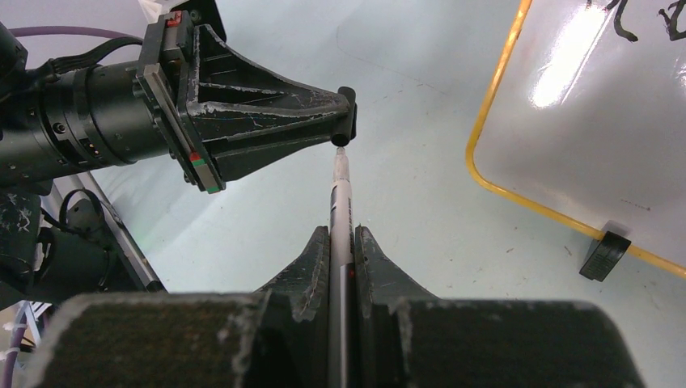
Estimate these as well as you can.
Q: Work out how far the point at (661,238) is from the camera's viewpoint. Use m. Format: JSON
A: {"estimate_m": 0.200}
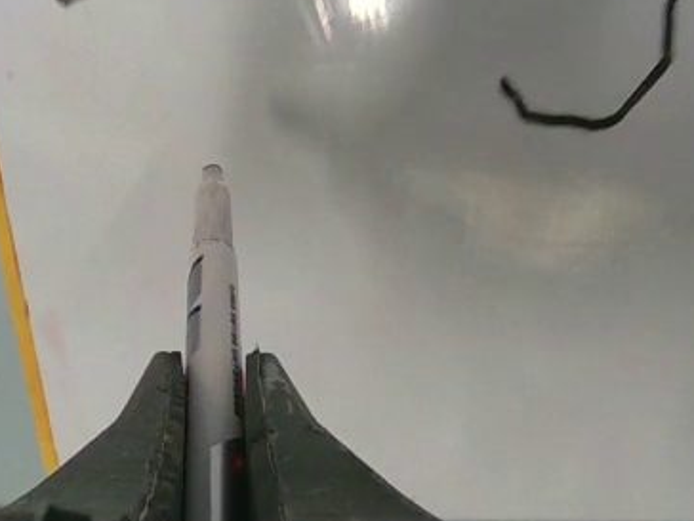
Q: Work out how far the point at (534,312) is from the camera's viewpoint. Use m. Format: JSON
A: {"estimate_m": 0.229}
